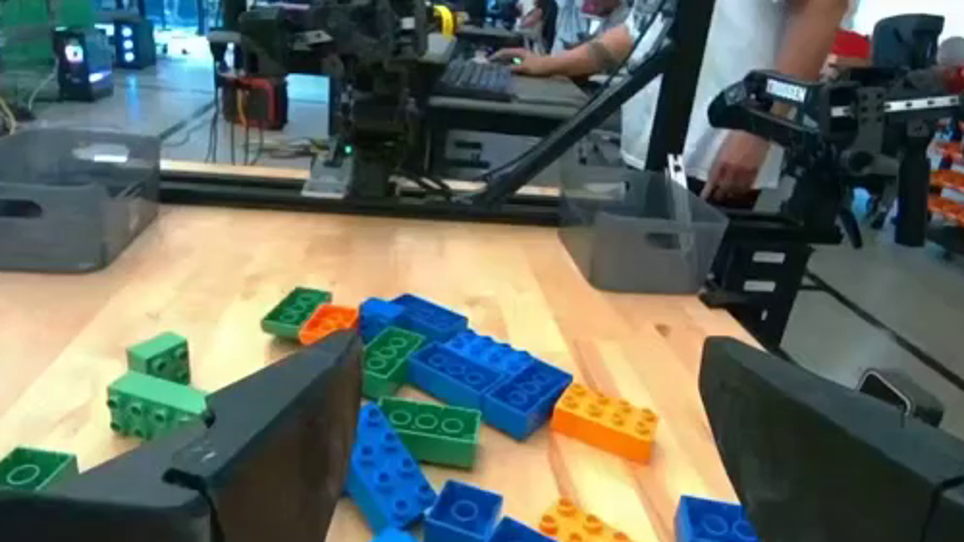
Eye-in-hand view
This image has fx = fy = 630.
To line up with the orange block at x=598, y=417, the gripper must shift right.
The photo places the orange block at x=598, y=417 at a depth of 16 inches.
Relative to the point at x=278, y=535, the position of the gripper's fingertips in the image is higher.
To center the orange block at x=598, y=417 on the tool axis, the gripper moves 2 inches right and 7 inches down.
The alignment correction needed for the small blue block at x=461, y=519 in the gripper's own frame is 1 inch left and 7 inches down.
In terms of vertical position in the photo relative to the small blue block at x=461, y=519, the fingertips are further up.
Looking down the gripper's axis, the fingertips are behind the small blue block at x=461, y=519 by 6 inches.
